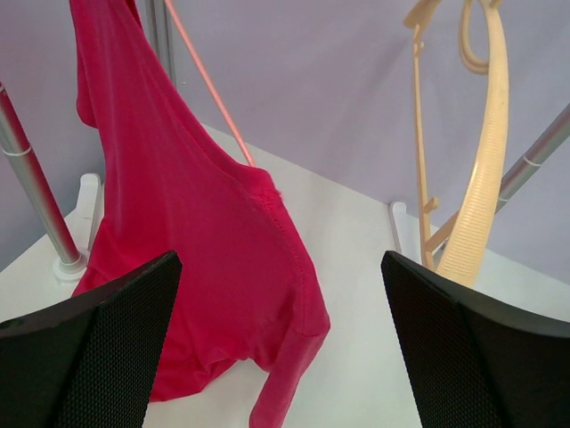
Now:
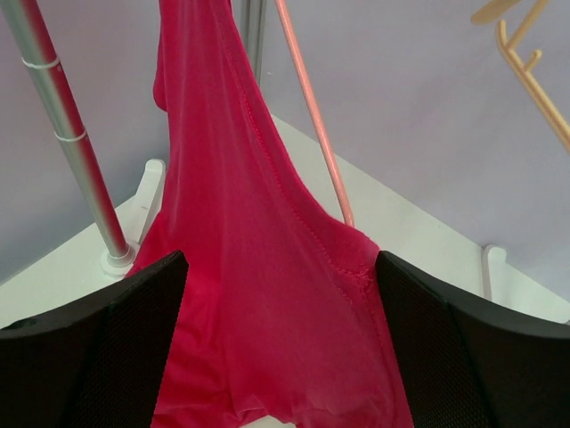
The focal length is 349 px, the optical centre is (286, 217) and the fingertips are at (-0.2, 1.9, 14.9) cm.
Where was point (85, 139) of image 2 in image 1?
[31, 153]
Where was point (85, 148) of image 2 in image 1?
[32, 161]
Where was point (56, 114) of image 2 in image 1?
[4, 131]
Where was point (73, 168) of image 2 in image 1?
[22, 182]
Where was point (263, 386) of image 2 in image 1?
[223, 338]
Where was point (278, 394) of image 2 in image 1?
[236, 339]
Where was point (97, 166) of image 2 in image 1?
[44, 178]
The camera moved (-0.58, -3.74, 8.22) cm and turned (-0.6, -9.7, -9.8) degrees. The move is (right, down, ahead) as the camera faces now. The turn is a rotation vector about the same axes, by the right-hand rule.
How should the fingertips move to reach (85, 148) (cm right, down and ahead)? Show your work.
Match in image 1: (32, 161)
Lens distortion: small
Without the rotation = (32, 161) rotated by (0.6, 9.7, 9.8) degrees = (124, 129)
Disparity in x = 124 - 85 = 39 px
Pixels from centre = 124 - 286 = -162 px
Depth = (focal length · move right - pixels from centre · move ahead) / disparity = (349 · (-0.58) - (-162) · 8.22) / 39 = (-202.42 - (-1331.64)) / 39 = 1129.22 / 39 = 29.0 cm
Right of the camera ≈ -16.9 cm
Down from the camera ≈ -5.8 cm
Offset = (right, down, depth) - fingertips = (-16.9, -5.8, 29.0) - (-0.2, 1.9, 14.9) = (-16.7, -7.7, 14.1) cm
Between the fingers? no
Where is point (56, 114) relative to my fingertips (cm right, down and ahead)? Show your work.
Match in image 1: (4, 131)
Lens distortion: small
Without the rotation = (4, 131) rotated by (0.6, 9.7, 9.8) degrees = (106, 99)
Disparity in x = 106 - 56 = 50 px
Pixels from centre = 106 - 286 = -180 px
Depth = (focal length · move right - pixels from centre · move ahead) / disparity = (349 · (-0.58) - (-180) · 8.22) / 50 = (-202.42 - (-1479.6)) / 50 = 1277.18 / 50 = 25.5 cm
Right of the camera ≈ -17.0 cm
Down from the camera ≈ -7.6 cm
Offset = (right, down, depth) - fingertips = (-17.0, -7.6, 25.5) - (-0.2, 1.9, 14.9) = (-16.8, -9.5, 10.6) cm
Between the fingers? no
